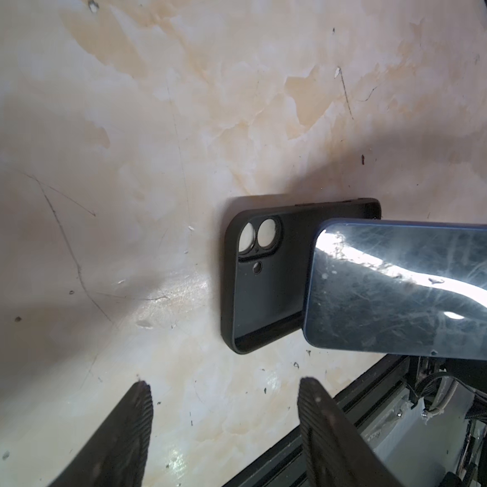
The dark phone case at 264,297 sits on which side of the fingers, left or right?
Right
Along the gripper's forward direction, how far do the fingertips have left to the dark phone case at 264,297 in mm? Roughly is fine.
72 millimetres
